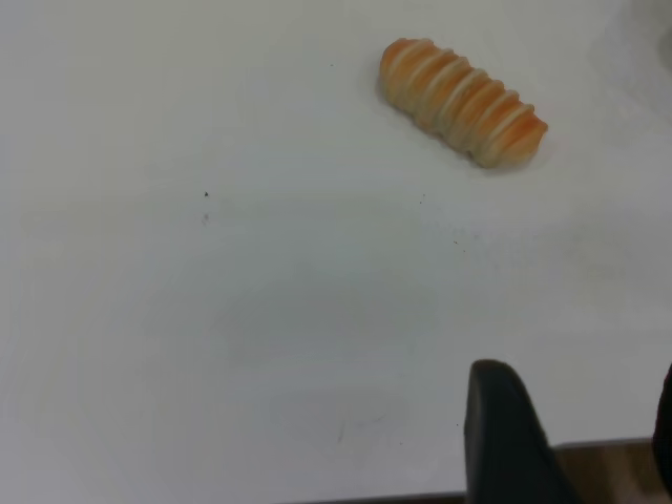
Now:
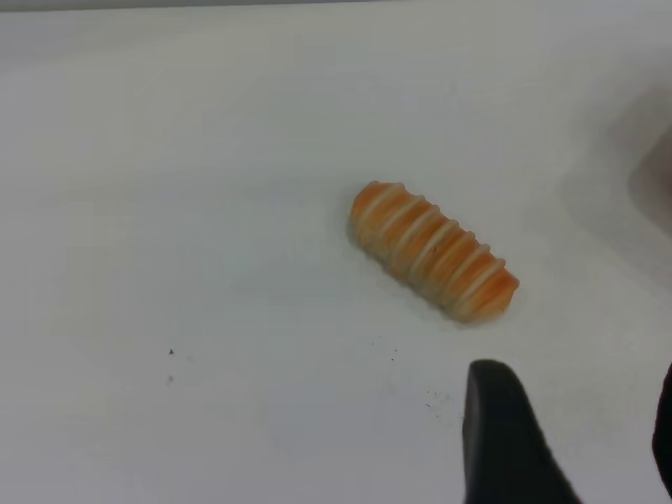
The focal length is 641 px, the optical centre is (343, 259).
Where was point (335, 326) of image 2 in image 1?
[365, 174]
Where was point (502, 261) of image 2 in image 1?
[530, 107]
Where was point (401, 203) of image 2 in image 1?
[428, 54]
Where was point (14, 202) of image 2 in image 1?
[57, 67]
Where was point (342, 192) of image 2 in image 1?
[370, 56]
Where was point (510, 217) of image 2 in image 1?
[538, 76]
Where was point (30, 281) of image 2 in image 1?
[74, 136]
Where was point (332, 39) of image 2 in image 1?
out of view
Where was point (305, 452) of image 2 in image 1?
[337, 282]
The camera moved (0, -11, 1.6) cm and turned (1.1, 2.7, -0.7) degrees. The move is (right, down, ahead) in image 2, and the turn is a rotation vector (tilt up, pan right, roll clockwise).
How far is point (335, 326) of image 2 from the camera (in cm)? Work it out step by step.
In image 1: (365, 174)
Lens distortion: small
Corrected for the turn = (365, 174) rotated by (-1.1, -2.7, 0.7) degrees = (336, 187)
Parallax in y = 187 - 326 = -139 px
Pixels from centre = 187 - 259 = -72 px
Depth = (focal length * move down - pixels from centre * move ahead) / parallax = (641 * (-11) - (-72) * 1.6) / (-139) = (-7051 - (-115.2)) / (-139) = -6935.8 / (-139) = 49.9 cm
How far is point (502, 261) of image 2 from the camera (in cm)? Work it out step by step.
In image 1: (530, 107)
Lens distortion: small
Corrected for the turn = (530, 107) rotated by (-1.1, -2.7, 0.7) degrees = (499, 124)
Parallax in y = 124 - 261 = -137 px
Pixels from centre = 124 - 259 = -135 px
Depth = (focal length * move down - pixels from centre * move ahead) / parallax = (641 * (-11) - (-135) * 1.6) / (-137) = (-7051 - (-216)) / (-137) = -6835 / (-137) = 49.9 cm
